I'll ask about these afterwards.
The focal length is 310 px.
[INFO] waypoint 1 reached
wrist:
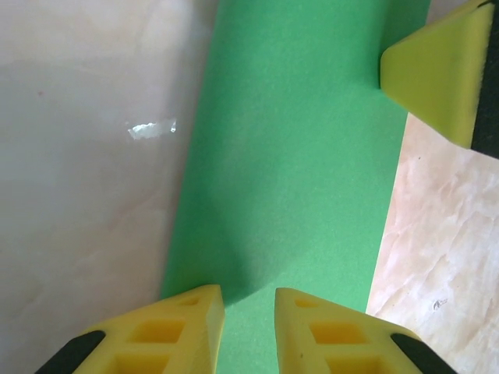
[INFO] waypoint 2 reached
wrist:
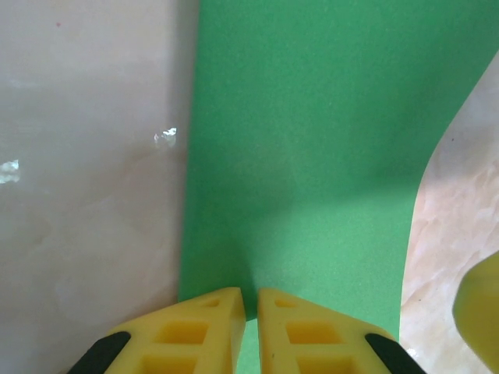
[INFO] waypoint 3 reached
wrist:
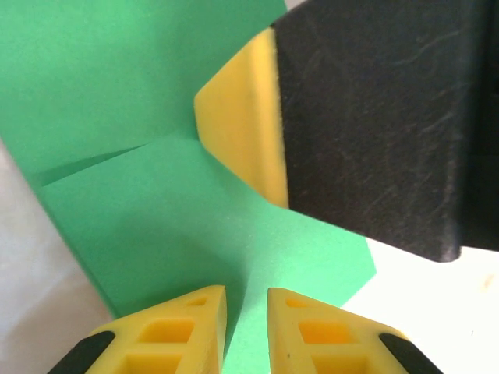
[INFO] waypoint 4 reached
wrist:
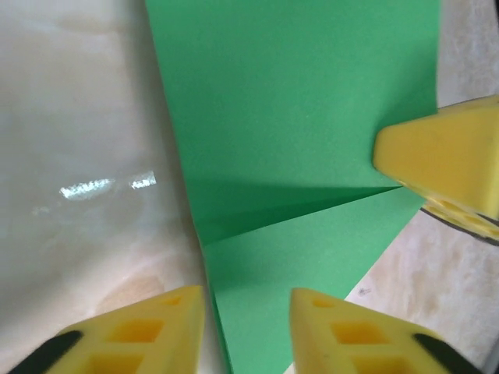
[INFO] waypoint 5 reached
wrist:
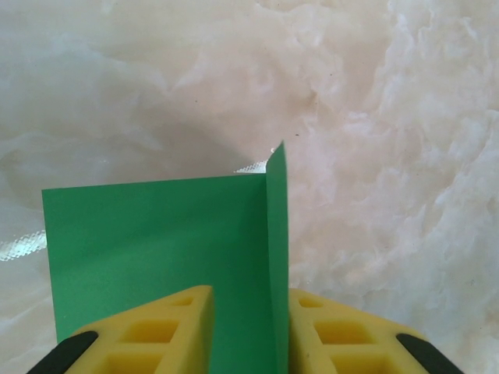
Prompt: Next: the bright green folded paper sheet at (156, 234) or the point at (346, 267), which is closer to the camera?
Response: The bright green folded paper sheet at (156, 234).

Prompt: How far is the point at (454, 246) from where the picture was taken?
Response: 0.207 m.

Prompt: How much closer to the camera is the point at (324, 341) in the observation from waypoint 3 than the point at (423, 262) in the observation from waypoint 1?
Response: 0.080 m.

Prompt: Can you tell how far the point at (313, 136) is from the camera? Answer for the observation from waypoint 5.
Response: 0.162 m.

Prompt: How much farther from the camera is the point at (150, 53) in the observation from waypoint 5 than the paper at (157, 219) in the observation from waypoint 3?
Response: 0.040 m.

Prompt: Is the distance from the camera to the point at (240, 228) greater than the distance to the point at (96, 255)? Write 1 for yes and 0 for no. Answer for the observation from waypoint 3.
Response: 1

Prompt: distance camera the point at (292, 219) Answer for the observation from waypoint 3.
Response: 0.113 m.

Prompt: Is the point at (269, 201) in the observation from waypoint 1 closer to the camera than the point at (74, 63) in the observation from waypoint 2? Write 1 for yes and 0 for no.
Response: 0

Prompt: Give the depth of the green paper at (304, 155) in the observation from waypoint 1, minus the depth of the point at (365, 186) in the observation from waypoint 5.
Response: -0.078 m.

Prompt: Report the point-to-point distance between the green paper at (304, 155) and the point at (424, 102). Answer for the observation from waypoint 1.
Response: 0.038 m.

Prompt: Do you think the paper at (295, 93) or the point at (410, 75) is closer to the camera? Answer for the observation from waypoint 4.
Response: The paper at (295, 93).

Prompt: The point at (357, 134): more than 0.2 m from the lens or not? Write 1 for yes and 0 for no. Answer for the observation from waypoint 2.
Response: 0

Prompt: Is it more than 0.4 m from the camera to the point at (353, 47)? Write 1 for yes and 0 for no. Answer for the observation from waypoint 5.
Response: 0

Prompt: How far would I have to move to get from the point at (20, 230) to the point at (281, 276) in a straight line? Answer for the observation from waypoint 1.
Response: 0.074 m.

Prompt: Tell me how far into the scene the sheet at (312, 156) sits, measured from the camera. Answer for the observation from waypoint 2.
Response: 0.093 m.

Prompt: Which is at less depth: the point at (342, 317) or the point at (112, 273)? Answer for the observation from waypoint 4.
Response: The point at (342, 317).

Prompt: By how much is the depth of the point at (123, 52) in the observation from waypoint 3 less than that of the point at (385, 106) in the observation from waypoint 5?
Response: 0.097 m.

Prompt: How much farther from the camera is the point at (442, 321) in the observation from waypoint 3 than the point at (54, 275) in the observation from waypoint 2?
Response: 0.092 m.

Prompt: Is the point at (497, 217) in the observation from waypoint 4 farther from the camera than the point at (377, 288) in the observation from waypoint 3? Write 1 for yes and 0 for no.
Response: 0

